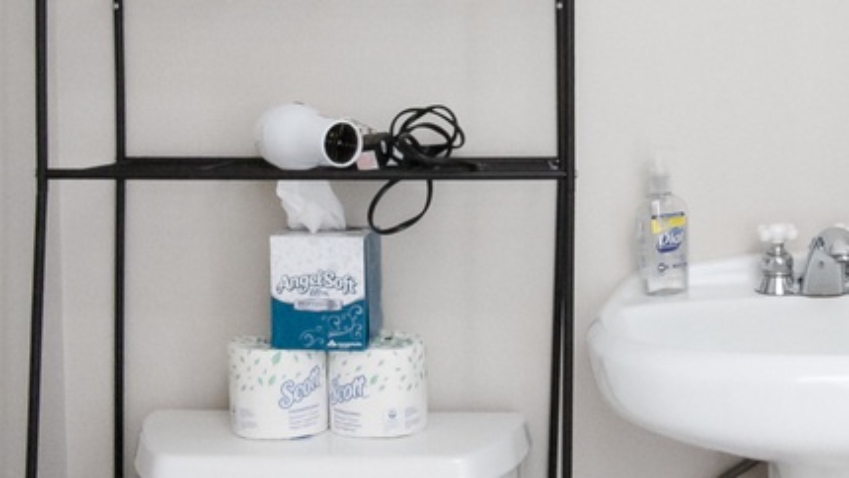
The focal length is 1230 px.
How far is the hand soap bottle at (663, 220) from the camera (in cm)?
161.1
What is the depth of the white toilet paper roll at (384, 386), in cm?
152.1
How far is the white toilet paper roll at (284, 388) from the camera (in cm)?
151.3
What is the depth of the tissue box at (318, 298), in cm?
151.8
